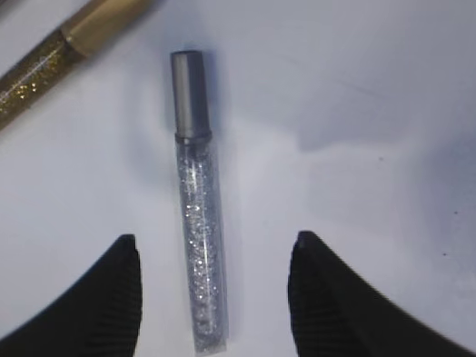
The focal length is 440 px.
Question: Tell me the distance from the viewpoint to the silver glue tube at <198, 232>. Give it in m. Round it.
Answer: 0.17 m

